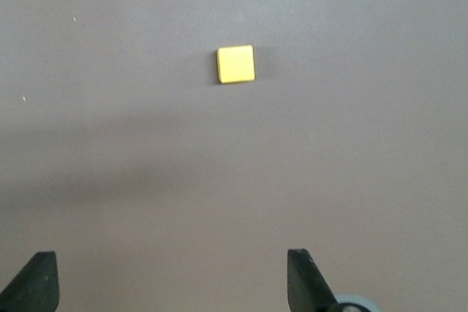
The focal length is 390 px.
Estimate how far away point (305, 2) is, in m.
0.614
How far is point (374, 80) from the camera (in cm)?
63.2
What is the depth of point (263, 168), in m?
0.654
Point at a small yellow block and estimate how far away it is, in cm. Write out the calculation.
Position in the image: (235, 60)
Edge pixels: (234, 47), (237, 82)
Apparent size = √((237 − 234)² + (82 − 47)²) = 35 px
True size ≈ 5.5 cm
Distance = focal length × true size / apparent size = 390 × 5.5 / 35 = 61.3 cm
